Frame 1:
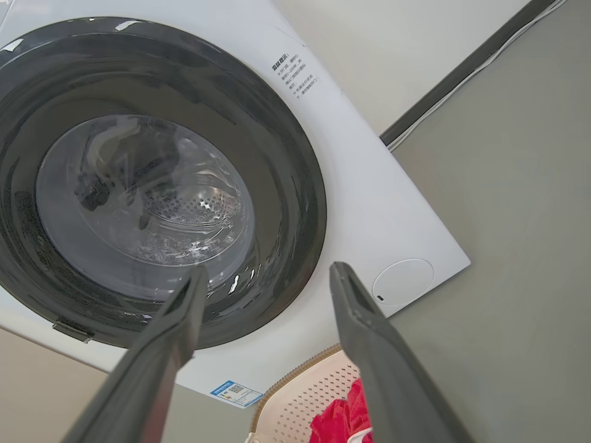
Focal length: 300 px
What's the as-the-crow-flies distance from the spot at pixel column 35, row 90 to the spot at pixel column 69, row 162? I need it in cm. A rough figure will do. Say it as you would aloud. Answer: Nine centimetres.
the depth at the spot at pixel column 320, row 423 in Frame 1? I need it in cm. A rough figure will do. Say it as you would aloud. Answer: Forty-seven centimetres.
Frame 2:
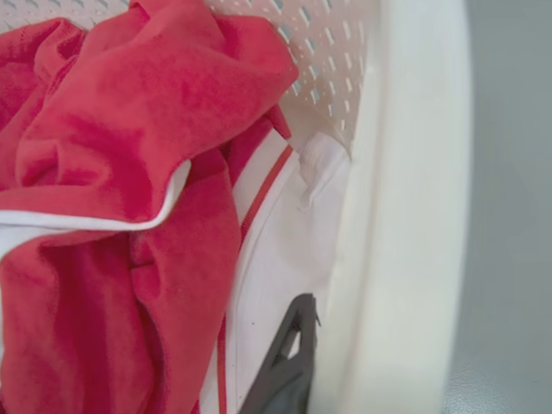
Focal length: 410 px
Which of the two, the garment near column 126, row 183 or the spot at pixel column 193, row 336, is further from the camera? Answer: The spot at pixel column 193, row 336.
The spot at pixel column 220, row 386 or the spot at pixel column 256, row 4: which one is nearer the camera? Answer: The spot at pixel column 256, row 4.
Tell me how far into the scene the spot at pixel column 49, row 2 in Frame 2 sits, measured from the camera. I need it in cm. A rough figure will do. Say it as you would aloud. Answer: Seventeen centimetres.
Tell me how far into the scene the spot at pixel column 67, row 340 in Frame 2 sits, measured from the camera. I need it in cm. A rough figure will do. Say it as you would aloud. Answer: Fourteen centimetres.
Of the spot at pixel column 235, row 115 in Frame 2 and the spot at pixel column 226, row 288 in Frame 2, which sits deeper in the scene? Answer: The spot at pixel column 226, row 288 in Frame 2.
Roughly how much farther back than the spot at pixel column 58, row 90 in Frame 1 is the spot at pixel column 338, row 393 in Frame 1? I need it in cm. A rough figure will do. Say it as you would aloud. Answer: Eighteen centimetres.
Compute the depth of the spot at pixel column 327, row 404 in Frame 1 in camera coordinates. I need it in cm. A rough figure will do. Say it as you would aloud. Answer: Forty-eight centimetres.
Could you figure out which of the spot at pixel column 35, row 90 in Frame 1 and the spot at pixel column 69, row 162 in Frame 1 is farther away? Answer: The spot at pixel column 69, row 162 in Frame 1.
